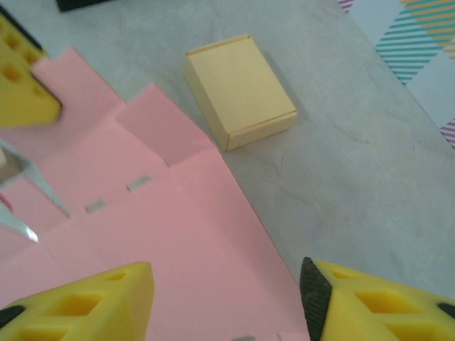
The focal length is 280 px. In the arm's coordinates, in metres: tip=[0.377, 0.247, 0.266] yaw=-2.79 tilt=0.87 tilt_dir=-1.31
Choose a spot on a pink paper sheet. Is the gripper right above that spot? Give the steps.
Pink paper sheet: pixel (226, 287)
Where the gripper would land: (212, 283)
Offset right in the image ≈ 0.010 m
Offset up in the image ≈ -0.003 m
Image right, in the arm's axes = (cos(yaw), sin(yaw)) = (cos(-2.79), sin(-2.79)) = (-0.939, -0.344)
Image up, in the arm's axes = (-sin(yaw), cos(yaw)) = (0.344, -0.939)
Move = offset right × image right + offset up × image up = 0.010 × (-0.939, -0.344) + (-0.003) × (0.344, -0.939) = (-0.010, -0.001) m
Target = tip + move = (0.377, 0.247) + (-0.010, -0.001) = (0.367, 0.246) m
Distance to move = √((-0.010)² + (-0.001)²) = 0.010 m
Lined up (within 0.02 m)? 0.010 < 0.02, so yes
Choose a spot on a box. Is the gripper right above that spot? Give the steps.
Box: pixel (245, 104)
Where the gripper would land: (212, 283)
Offset right in the image ≈ 0.047 m
Offset up in the image ≈ 0.224 m
Image right, in the arm's axes = (cos(yaw), sin(yaw)) = (cos(-2.79), sin(-2.79)) = (-0.939, -0.344)
Image up, in the arm's axes = (-sin(yaw), cos(yaw)) = (0.344, -0.939)
Move = offset right × image right + offset up × image up = 0.047 × (-0.939, -0.344) + 0.224 × (0.344, -0.939) = (0.033, -0.227) m
Target = tip + move = (0.377, 0.247) + (0.033, -0.227) = (0.410, 0.020) m
Distance to move = √(0.033² + (-0.227)²) = 0.229 m
Lined up (within 0.02 m)? 0.229 ≥ 0.02, so no
